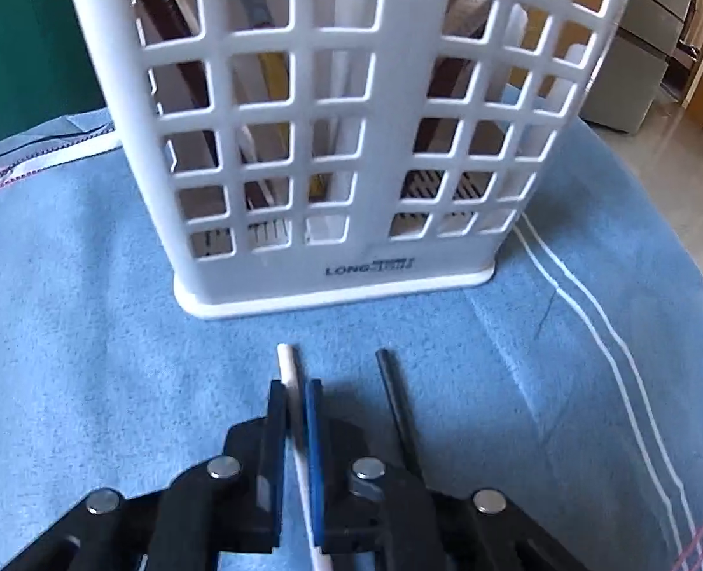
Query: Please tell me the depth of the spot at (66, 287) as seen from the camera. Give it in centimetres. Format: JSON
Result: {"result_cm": 13.5}
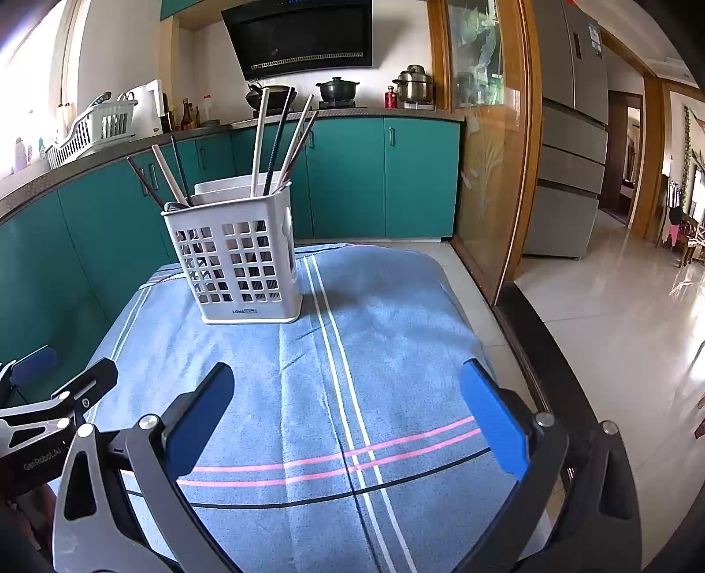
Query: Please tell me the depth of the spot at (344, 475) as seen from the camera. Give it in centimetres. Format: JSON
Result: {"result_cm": 17.3}
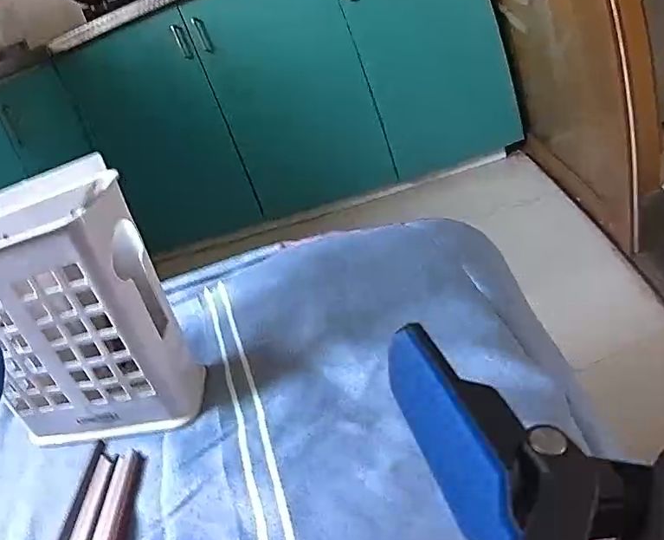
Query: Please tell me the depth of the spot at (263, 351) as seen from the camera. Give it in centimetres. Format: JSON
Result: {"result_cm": 36.4}
